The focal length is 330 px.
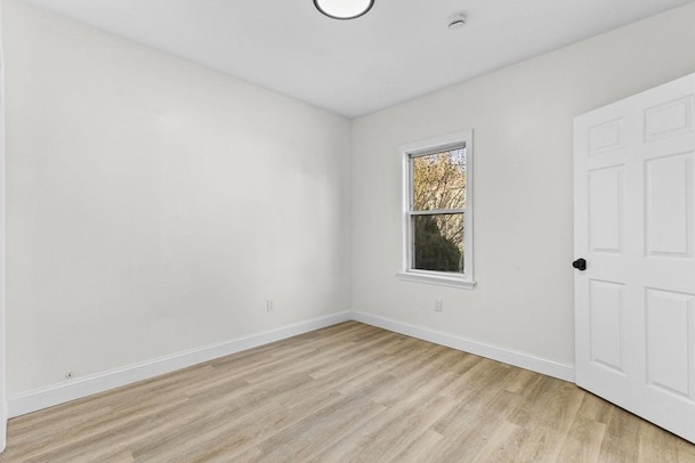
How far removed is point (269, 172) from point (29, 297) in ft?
6.99

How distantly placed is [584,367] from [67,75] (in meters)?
4.29

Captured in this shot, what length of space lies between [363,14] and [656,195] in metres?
2.21

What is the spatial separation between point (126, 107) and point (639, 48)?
12.6 feet

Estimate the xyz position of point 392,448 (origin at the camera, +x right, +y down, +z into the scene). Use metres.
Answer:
(0.25, 1.20, 1.84)

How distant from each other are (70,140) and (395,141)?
9.89ft

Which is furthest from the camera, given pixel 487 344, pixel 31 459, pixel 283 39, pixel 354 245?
pixel 354 245

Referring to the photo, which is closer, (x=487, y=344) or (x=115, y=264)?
(x=115, y=264)

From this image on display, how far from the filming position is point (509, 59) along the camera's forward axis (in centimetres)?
289

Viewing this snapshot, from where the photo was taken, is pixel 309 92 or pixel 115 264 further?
pixel 309 92

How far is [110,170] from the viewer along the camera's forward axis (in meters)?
2.50

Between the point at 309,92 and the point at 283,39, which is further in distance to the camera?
the point at 309,92

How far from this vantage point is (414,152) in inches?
150

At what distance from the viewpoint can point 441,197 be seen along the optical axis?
3.67 metres

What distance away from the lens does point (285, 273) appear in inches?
144

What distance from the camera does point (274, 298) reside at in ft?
11.7

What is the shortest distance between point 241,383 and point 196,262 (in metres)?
1.11

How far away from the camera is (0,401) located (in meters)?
1.75

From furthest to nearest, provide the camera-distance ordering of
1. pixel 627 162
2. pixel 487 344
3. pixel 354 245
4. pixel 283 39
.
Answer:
pixel 354 245, pixel 487 344, pixel 283 39, pixel 627 162

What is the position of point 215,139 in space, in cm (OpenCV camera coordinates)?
(-123, -86, 309)

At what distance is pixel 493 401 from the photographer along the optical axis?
2.33 meters

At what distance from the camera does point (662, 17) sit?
2275mm

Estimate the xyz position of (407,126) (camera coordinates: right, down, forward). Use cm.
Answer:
(69, -121, 379)
